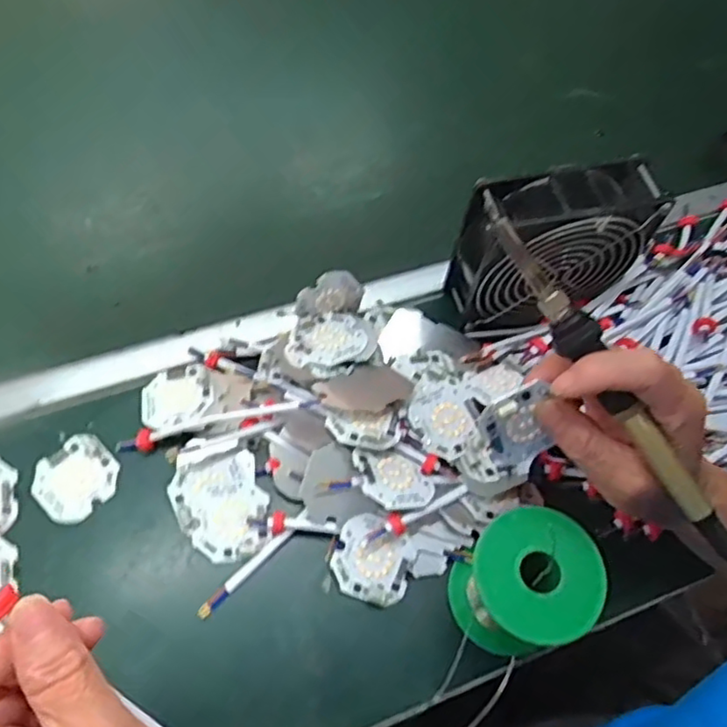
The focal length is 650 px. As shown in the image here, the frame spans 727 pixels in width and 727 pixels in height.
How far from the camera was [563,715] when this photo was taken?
1.617 feet

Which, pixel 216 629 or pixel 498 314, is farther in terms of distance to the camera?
pixel 498 314

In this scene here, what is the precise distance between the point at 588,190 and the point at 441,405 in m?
0.16

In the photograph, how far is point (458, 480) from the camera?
40.7cm

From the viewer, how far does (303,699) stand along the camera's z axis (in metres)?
0.37

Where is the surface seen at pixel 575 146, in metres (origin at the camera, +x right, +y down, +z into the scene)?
(0.271, -0.278, 0.837)

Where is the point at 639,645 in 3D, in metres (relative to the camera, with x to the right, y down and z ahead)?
(0.226, 0.230, 0.535)

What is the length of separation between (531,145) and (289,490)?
60.9cm

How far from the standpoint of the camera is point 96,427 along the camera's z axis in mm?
426

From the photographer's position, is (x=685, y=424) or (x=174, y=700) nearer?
(x=685, y=424)

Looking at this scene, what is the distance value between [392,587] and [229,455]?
13.1cm

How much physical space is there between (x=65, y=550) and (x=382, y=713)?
0.683 feet

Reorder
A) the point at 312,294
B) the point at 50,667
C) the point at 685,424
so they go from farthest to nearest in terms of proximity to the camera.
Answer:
the point at 312,294 > the point at 685,424 > the point at 50,667

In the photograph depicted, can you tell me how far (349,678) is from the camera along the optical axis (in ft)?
1.23

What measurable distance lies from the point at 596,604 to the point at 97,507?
293mm

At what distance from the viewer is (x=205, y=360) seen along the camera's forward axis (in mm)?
449

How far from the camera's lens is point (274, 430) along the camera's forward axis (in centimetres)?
41.6

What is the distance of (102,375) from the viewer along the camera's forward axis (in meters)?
0.44

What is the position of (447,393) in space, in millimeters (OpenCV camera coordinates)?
(54, 20, 425)

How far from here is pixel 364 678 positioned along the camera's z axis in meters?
0.38

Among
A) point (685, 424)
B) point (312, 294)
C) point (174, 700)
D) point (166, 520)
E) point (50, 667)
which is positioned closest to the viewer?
point (50, 667)

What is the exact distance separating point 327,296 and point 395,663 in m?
0.24

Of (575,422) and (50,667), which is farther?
(575,422)
